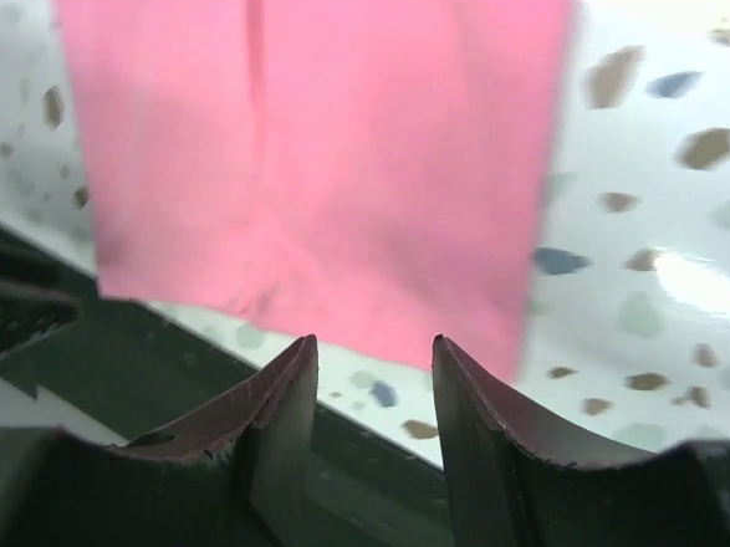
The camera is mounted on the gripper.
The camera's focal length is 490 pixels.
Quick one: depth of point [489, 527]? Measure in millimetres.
72 mm
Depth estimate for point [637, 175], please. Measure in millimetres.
168 mm
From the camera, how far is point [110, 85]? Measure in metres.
0.242 m
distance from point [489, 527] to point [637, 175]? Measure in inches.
5.6 in
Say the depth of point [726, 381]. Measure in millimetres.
178 mm
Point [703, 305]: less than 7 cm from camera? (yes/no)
no
